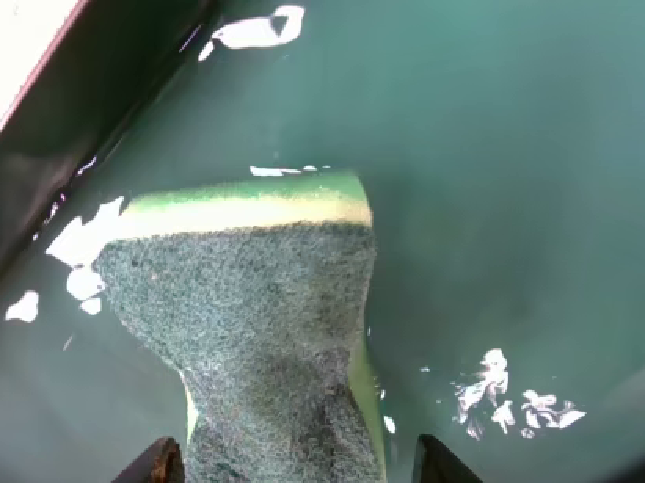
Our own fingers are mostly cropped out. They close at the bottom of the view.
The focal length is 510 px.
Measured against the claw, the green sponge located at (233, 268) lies left.
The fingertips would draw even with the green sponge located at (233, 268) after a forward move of 0.015 m.
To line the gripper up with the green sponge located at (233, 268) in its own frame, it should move 0.011 m to the left and 0.033 m up.
